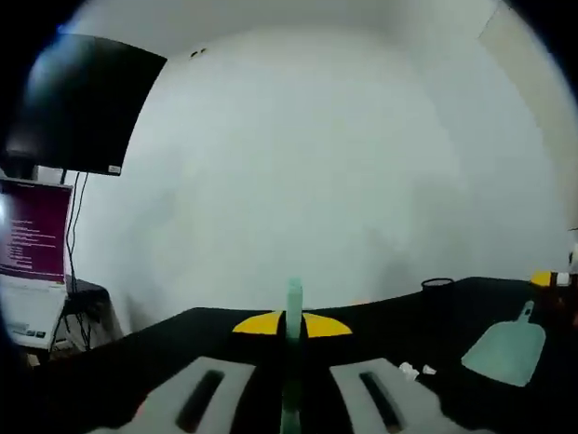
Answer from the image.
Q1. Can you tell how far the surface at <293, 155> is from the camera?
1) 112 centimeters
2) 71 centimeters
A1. 2

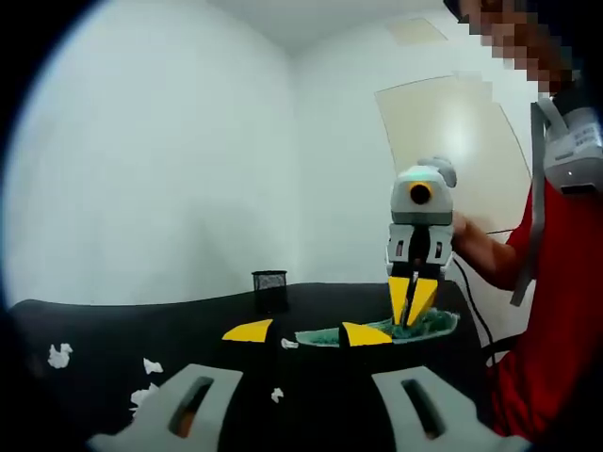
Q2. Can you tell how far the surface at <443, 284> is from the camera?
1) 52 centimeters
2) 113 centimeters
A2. 1

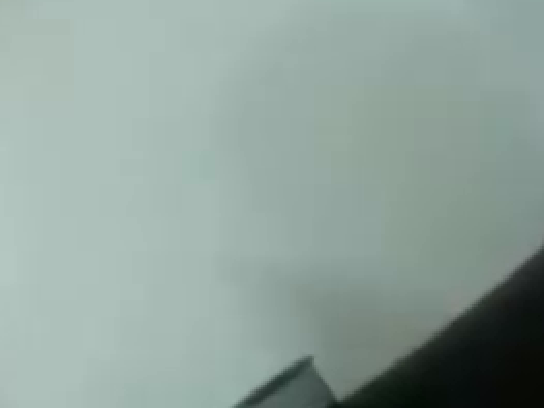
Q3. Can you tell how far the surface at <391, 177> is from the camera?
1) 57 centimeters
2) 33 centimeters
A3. 1

